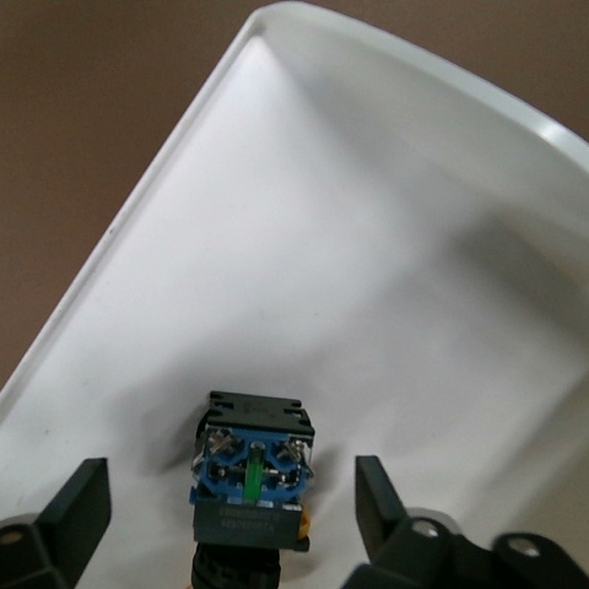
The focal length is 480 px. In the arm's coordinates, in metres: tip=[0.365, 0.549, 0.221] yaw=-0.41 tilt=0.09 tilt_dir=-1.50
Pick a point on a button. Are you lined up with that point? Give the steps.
Button: pixel (250, 474)
Going straight down, the gripper lands at: (231, 469)
Offset right in the image ≈ 0.006 m
Offset up in the image ≈ 0.011 m
Image right, in the arm's axes = (cos(yaw), sin(yaw)) = (cos(-0.41), sin(-0.41)) = (0.917, -0.399)
Image up, in the arm's axes = (-sin(yaw), cos(yaw)) = (0.399, 0.917)
Move = offset right · image right + offset up · image up = 0.006 · (0.917, -0.399) + 0.011 · (0.399, 0.917) = (0.010, 0.008) m
New position = tip + move = (0.365, 0.549) + (0.010, 0.008) = (0.375, 0.557) m
Distance to move = √(0.010² + 0.008²) = 0.013 m
Lined up (within 0.02 m)? 0.013 < 0.02, so yes
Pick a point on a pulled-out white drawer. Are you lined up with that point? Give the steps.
Pulled-out white drawer: pixel (236, 246)
Going straight down, the gripper lands at: (231, 469)
Offset right in the image ≈ 0.003 m
Offset up in the image ≈ 0.076 m
Image right, in the arm's axes = (cos(yaw), sin(yaw)) = (cos(-0.41), sin(-0.41)) = (0.917, -0.399)
Image up, in the arm's axes = (-sin(yaw), cos(yaw)) = (0.399, 0.917)
Move = offset right · image right + offset up · image up = 0.003 · (0.917, -0.399) + 0.076 · (0.399, 0.917) = (0.033, 0.068) m
New position = tip + move = (0.365, 0.549) + (0.033, 0.068) = (0.398, 0.617) m
Distance to move = √(0.033² + 0.068²) = 0.076 m
Lined up (within 0.02 m)? 0.076 ≥ 0.02, so no
